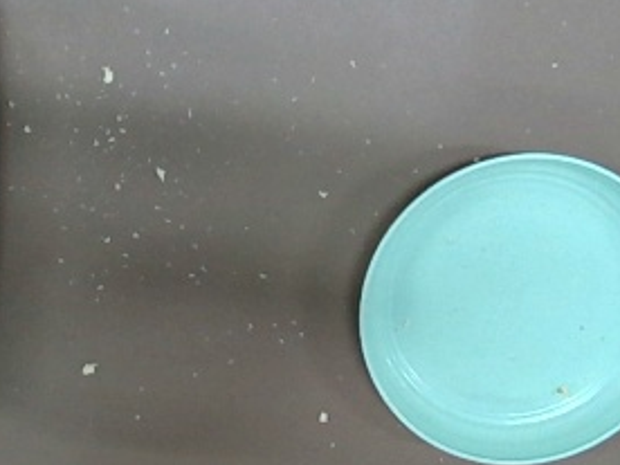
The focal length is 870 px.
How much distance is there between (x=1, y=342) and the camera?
545 millimetres

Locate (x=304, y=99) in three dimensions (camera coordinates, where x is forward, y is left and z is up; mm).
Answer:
(513, 4, 79)

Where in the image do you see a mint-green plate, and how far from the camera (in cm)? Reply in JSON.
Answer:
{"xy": [526, 308], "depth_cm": 54.8}

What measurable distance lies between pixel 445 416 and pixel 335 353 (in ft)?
0.262

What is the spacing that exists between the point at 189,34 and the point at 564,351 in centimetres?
30.4

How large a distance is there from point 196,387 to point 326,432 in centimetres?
8.9

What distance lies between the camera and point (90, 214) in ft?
1.724

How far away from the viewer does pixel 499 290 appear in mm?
544

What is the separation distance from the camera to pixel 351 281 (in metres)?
0.545

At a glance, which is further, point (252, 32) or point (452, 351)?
point (452, 351)

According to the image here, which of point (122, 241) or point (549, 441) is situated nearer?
point (122, 241)

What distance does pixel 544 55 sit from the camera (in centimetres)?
51.2

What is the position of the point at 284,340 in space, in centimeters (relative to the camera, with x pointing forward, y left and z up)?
(55.3, 1.7, -6.7)

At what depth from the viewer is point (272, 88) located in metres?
0.510

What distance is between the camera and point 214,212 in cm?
52.9

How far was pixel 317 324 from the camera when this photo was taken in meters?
0.551

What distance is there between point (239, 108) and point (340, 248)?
0.106 metres

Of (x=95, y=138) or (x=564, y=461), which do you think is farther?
(x=564, y=461)
